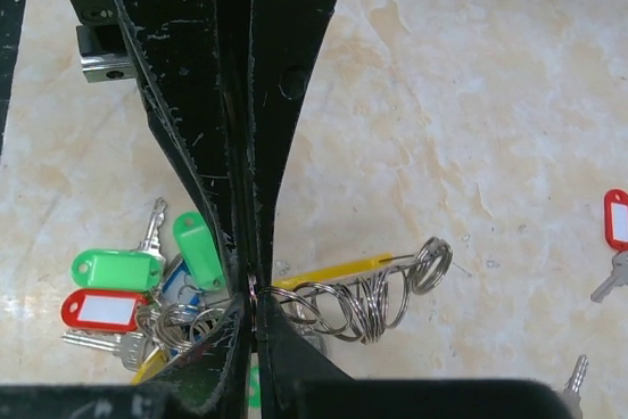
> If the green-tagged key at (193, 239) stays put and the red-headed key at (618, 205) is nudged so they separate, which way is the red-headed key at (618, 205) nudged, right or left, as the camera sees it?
Right
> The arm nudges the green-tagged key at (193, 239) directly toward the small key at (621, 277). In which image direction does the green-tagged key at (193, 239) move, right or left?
Right
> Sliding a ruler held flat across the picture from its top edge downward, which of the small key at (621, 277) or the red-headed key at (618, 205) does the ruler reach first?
The red-headed key
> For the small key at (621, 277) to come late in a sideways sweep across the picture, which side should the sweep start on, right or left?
Left
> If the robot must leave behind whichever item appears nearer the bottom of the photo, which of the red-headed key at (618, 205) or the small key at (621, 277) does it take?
The red-headed key
